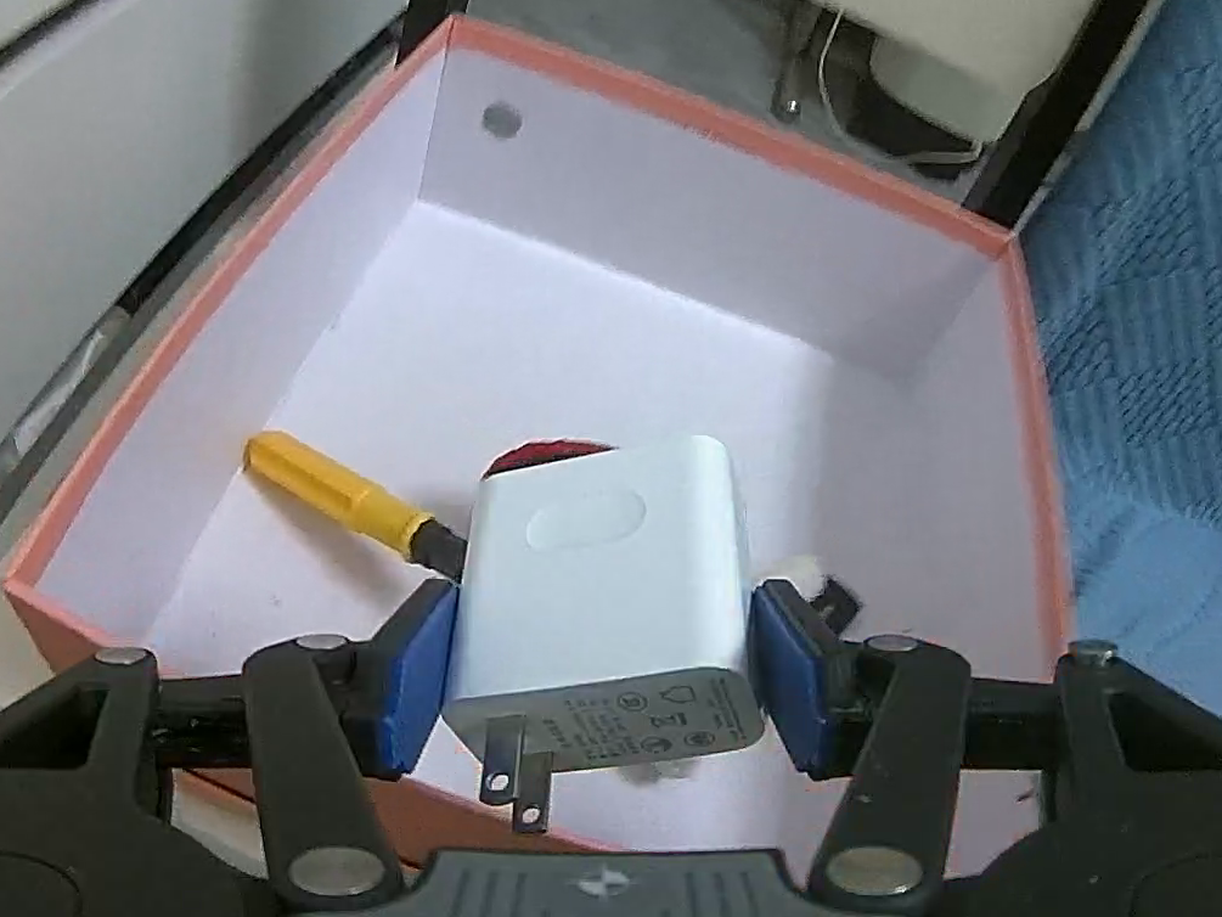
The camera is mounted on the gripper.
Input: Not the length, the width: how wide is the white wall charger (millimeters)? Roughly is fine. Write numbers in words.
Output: forty-five millimetres
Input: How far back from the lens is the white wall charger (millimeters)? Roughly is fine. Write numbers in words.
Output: one hundred thirty-seven millimetres
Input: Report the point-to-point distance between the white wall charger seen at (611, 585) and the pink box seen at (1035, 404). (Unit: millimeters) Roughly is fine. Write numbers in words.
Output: two hundred ninety-four millimetres
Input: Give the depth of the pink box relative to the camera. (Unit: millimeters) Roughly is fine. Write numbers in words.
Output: three hundred sixty-five millimetres
